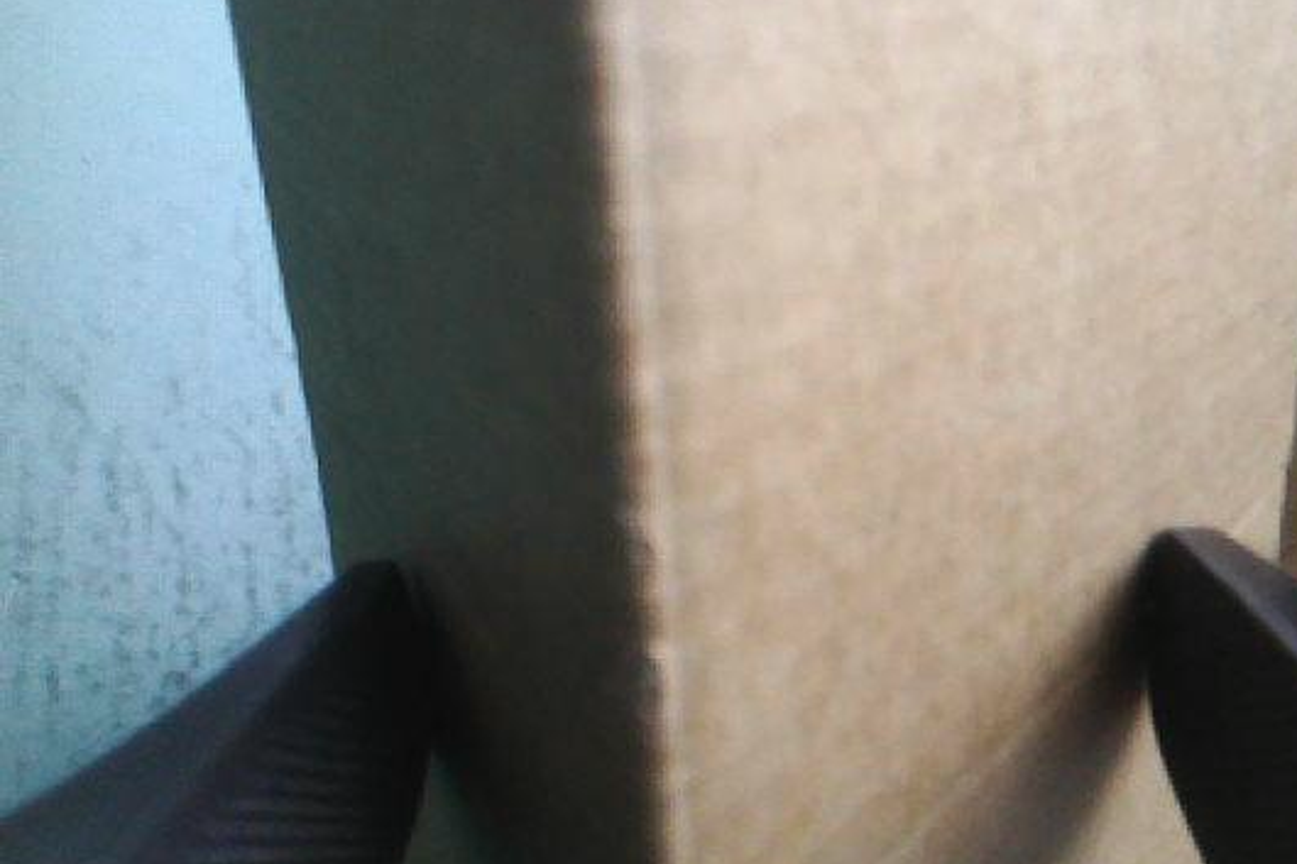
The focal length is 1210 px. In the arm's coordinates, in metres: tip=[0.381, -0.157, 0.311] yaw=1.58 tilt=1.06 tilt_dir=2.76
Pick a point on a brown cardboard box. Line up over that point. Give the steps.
Brown cardboard box: pixel (796, 187)
Spot straight below the gripper: (789, 633)
Error right in the image: about -0.034 m
Error up in the image: about 0.007 m
Image right, in the arm's axes = (cos(yaw), sin(yaw)) = (cos(1.58), sin(1.58)) = (-0.009, 1.000)
Image up, in the arm's axes = (-sin(yaw), cos(yaw)) = (-1.000, -0.009)
Move = error right * image right + error up * image up = -0.034 * (-0.009, 1.000) + 0.007 * (-1.000, -0.009) = (-0.007, -0.034) m
Target = tip + move = (0.381, -0.157) + (-0.007, -0.034) = (0.374, -0.191) m
Length of the move = sqrt((-0.007)^2 + (-0.034)^2) = 0.035 m
Lined up to begin with (within 0.02 m)? 0.035 >= 0.02, so no
